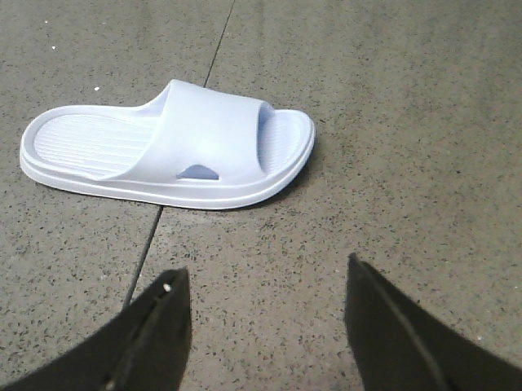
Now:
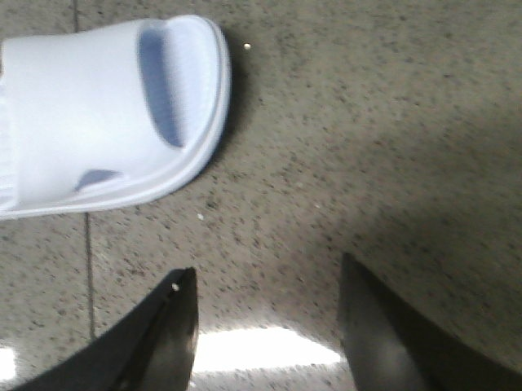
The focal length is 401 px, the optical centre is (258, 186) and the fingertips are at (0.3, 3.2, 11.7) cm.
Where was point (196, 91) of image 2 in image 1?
[285, 149]
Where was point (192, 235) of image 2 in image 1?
[247, 241]
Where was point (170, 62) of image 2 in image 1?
[268, 132]
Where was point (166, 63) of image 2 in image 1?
[265, 132]
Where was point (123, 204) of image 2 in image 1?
[198, 205]
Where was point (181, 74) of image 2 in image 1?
[274, 140]
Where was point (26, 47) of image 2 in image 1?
[186, 87]
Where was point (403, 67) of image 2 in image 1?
[427, 180]
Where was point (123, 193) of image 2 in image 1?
[206, 193]
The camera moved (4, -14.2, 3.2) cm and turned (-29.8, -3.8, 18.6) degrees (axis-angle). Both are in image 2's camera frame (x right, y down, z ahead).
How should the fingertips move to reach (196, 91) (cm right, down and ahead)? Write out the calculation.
Same point in image 1: (285, 149)
Lens distortion: small
With the camera's turn undone = (285, 149) rotated by (29.8, 3.8, -18.6) degrees = (265, -106)
Parallax in y = -106 − 91 = -197 px
Pixels from centre = -106 − 186 = -292 px
Depth = (focal length × move down − pixels from centre × move ahead) / parallax = (401 × (-14.2) − (-292) × 3.2) / (-197) = (-5694.2 − (-934.4)) / (-197) = -4759.8 / (-197) = 24.2 cm
Right of the camera = (x − centre x) × depth / focal length = (196 − 258) × 24.2 / 401 = -3.7 cm
Down from the camera = (y − centre y) × depth / focal length = (91 − 186) × 24.2 / 401 = -5.7 cm
From the fingertips = (right, down, depth) − fingertips = (-3.7, -5.7, 24.2) − (0.3, 3.2, 11.7) = (-4.0, -8.9, 12.5) cm
Between the fingers? no
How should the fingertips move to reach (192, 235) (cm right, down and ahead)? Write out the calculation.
Same point in image 1: (247, 241)
Lens distortion: small
With the camera's turn undone = (247, 241) rotated by (29.8, 3.8, -18.6) degrees = (257, 24)
Parallax in y = 24 − 235 = -211 px
Pixels from centre = 24 − 186 = -162 px
Depth = (focal length × move down − pixels from centre × move ahead) / parallax = (401 × (-14.2) − (-162) × 3.2) / (-211) = (-5694.2 − (-518.4)) / (-211) = -5175.8 / (-211) = 24.5 cm
Right of the camera = (x − centre x) × depth / focal length = (192 − 258) × 24.5 / 401 = -4.0 cm
Down from the camera = (y − centre y) × depth / focal length = (235 − 186) × 24.5 / 401 = 3.0 cm
From the fingertips = (right, down, depth) − fingertips = (-4.0, 3.0, 24.5) − (0.3, 3.2, 11.7) = (-4.3, -0.2, 12.8) cm
Between the fingers? no
